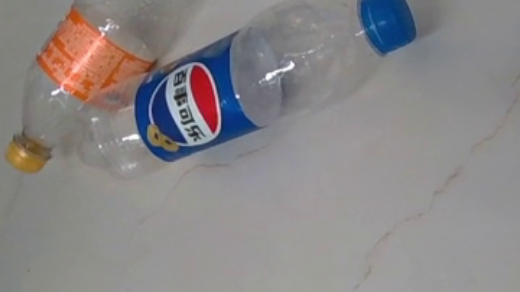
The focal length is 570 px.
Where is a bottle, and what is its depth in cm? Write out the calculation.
Position in the image: (122, 20)
Opposite edges: (76, 0), (159, 57)
Size in pixels = √((159 − 76)² + (57 − 0)²) = 101 px
Physical size ≈ 6.9 cm
Depth = focal length × physical size / size in pixels = 570 × 6.9 / 101 = 38.9 cm
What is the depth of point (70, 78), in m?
0.399
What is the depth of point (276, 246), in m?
0.320
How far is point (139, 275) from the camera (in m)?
0.379
